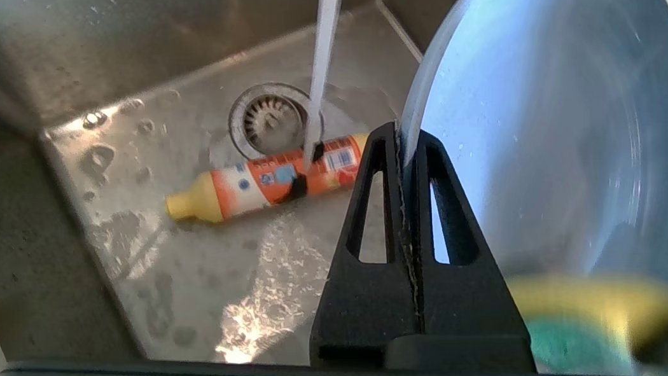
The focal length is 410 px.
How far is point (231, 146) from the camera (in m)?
0.496
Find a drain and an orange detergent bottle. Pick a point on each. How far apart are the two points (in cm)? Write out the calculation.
Drain: at (269, 114), depth ≈ 52.1 cm
Orange detergent bottle: at (232, 191), depth ≈ 43.2 cm
Difference across the image ≈ 9.1 cm
Depth difference = 52.1 − 43.2 = 8.9 cm
Total distance = √(difference across the image² + depth difference²) = √(9.1² + 8.9²) = 12.7 cm
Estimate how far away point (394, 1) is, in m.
0.587
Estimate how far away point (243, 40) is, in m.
0.509
